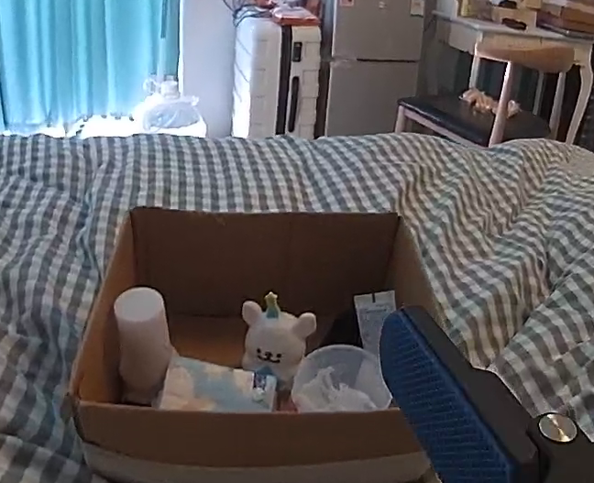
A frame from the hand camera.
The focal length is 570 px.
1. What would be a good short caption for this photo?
Box of small items on a checked bed
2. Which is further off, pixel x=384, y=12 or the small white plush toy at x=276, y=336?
The farther one is pixel x=384, y=12.
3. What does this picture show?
An open cardboard box holding a few small items sits on a bed with a checked cover, with a gripper finger at the lower right.
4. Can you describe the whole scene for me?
An open cardboard box on a checked bed cover holds a white bear-like figure, a white cylindrical container, a blue-and-white packet, a clear tub and a tube-like item. Part of a gripper with a blue textured pad reaches in from the lower right. Behind the bed are teal curtains, a white suitcase, a grey fridge-like cabinet, and a wooden chair by a white table.
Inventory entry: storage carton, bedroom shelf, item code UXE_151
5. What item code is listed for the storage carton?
UXE_151
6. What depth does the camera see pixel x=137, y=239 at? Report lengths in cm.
Depth: 42.7 centimetres.
